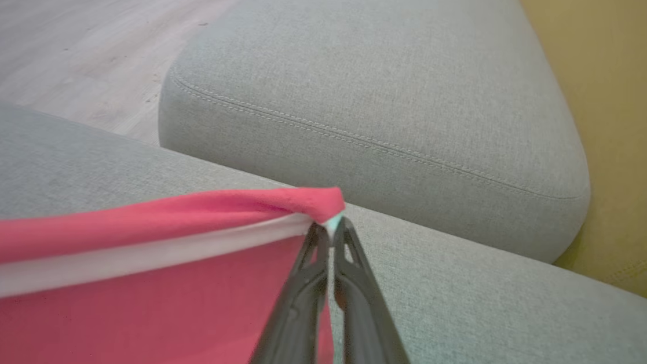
How far apart are pixel column 252, row 19 and pixel column 167, row 123 in real space, point to point in cm?
18.3
please estimate depth for pixel column 376, row 197
I need it in cm.
31.7
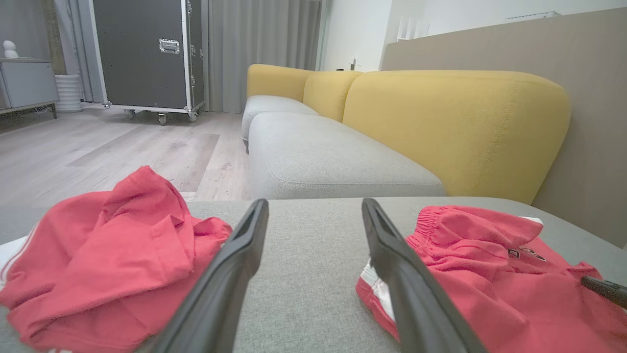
How far apart are pixel column 270, row 67 and pixel column 548, row 291 in real space, point to point in cm?
278.8
please estimate depth for pixel column 125, row 225
I need it in cm.
19.3
